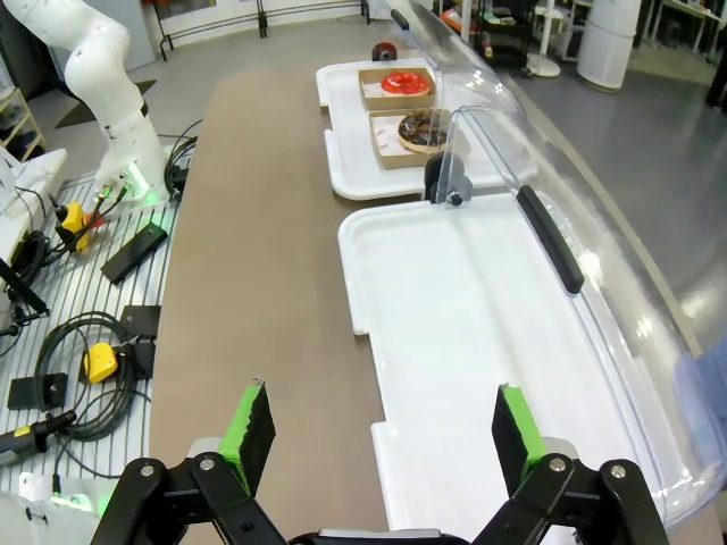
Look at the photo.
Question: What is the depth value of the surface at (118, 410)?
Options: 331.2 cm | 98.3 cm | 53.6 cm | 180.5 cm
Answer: 53.6 cm

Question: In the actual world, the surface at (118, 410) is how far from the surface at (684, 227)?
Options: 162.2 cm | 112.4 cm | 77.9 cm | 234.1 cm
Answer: 234.1 cm

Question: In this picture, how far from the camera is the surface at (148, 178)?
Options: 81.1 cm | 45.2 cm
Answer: 81.1 cm

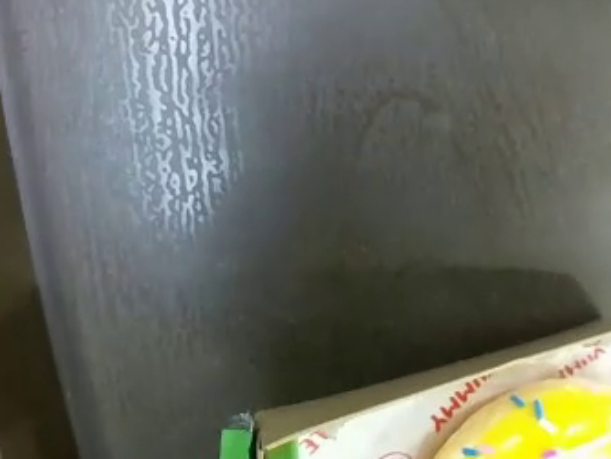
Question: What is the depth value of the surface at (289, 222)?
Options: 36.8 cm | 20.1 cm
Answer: 20.1 cm

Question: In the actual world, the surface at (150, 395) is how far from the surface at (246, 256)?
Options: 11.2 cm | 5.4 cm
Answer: 5.4 cm

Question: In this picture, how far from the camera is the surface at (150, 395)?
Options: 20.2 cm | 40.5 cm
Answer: 20.2 cm

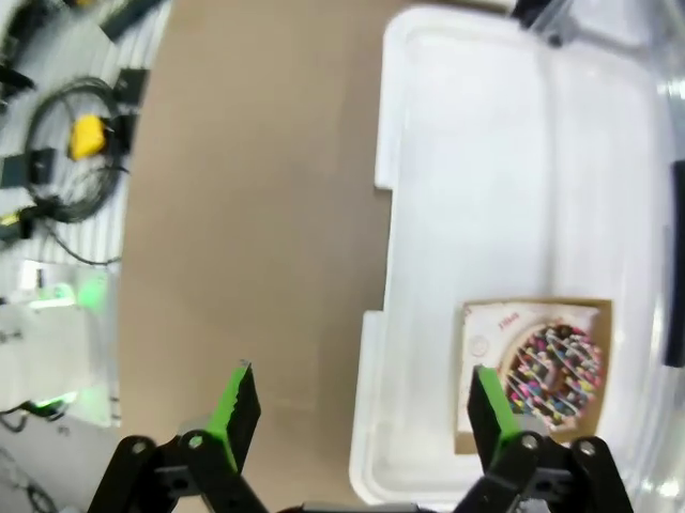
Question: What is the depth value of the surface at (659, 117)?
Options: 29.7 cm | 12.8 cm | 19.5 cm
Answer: 29.7 cm

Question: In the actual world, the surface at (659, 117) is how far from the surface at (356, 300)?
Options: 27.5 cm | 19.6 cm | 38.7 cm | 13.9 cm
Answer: 38.7 cm

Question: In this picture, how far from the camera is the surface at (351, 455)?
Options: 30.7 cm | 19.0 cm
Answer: 30.7 cm

